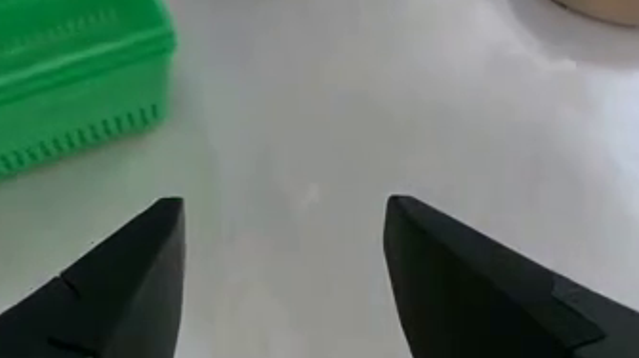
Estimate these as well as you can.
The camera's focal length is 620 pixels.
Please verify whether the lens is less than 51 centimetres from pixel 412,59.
Yes.
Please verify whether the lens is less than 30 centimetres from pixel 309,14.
No.
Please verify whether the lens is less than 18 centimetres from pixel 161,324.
Yes.
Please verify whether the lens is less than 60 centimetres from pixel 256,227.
Yes.
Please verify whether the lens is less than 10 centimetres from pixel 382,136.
No.
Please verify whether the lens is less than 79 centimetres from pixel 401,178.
Yes.
